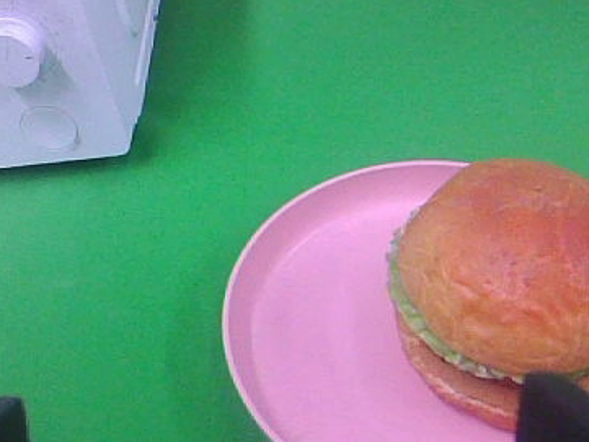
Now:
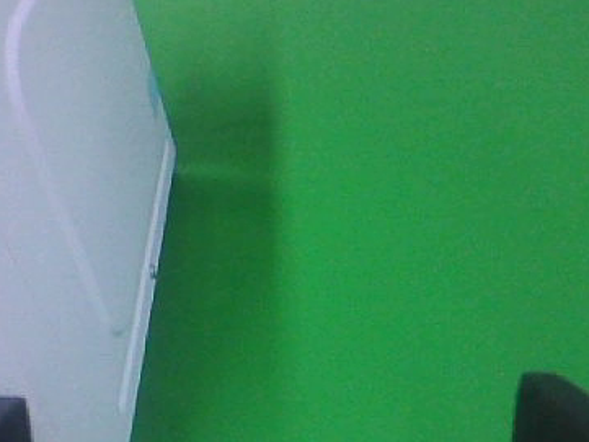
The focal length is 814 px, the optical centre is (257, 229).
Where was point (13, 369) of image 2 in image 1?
[76, 4]
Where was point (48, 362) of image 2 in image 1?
[93, 16]
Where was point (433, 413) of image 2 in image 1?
[351, 99]
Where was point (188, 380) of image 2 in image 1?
[181, 86]
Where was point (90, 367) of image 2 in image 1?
[116, 43]
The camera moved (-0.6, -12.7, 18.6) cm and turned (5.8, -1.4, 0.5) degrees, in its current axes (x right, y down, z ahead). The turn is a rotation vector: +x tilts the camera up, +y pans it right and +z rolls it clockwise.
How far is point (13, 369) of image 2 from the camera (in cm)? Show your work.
In image 1: (76, 4)
Lens distortion: small
Without the rotation = (76, 4) rotated by (-5.8, 1.4, -0.5) degrees = (99, 93)
Disparity in y = 93 - 369 = -276 px
Pixels from centre = 93 - 229 = -136 px
Depth = (focal length × move down - pixels from centre × move ahead) / disparity = (814 × (-12.7) - (-136) × 18.6) / (-276) = (-10337.8 - (-2529.6)) / (-276) = -7808.2 / (-276) = 28.3 cm
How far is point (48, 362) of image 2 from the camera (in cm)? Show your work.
In image 1: (93, 16)
Lens distortion: small
Without the rotation = (93, 16) rotated by (-5.8, 1.4, -0.5) degrees = (115, 104)
Disparity in y = 104 - 362 = -258 px
Pixels from centre = 104 - 229 = -125 px
Depth = (focal length × move down - pixels from centre × move ahead) / disparity = (814 × (-12.7) - (-125) × 18.6) / (-258) = (-10337.8 - (-2325)) / (-258) = -8012.8 / (-258) = 31.1 cm
